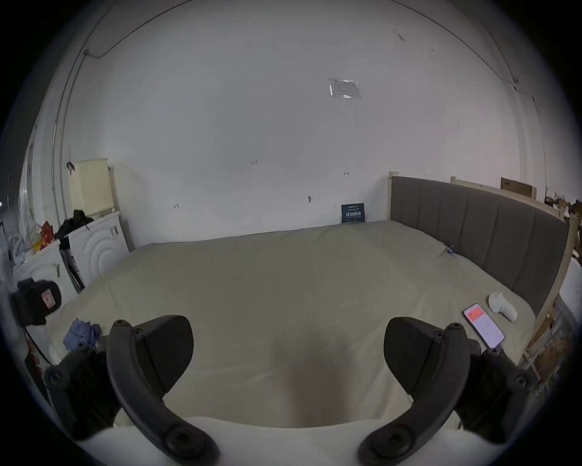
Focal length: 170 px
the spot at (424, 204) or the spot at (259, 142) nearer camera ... the spot at (424, 204)
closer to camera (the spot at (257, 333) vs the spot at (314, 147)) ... the spot at (257, 333)
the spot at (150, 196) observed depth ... 102.4 centimeters
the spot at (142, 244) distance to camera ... 114.2 centimeters
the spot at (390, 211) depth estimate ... 111.0 centimeters
